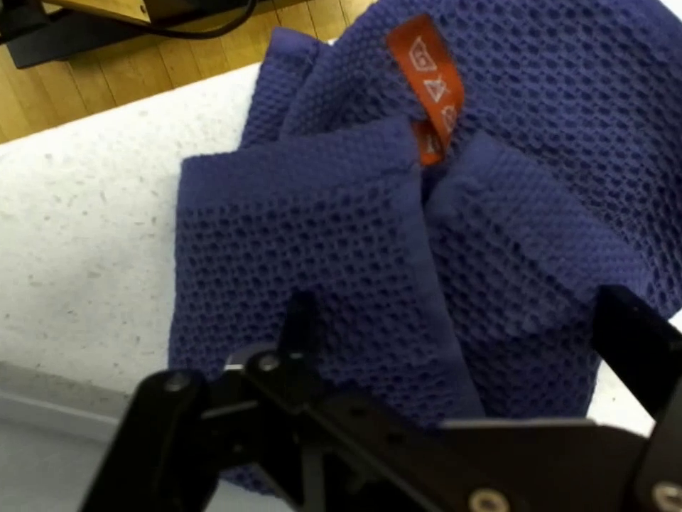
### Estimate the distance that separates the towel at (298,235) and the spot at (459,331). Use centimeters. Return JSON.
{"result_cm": 5.7}

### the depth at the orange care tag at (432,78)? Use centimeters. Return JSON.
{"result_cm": 16.8}

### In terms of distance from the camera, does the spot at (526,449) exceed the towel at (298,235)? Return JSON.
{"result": false}

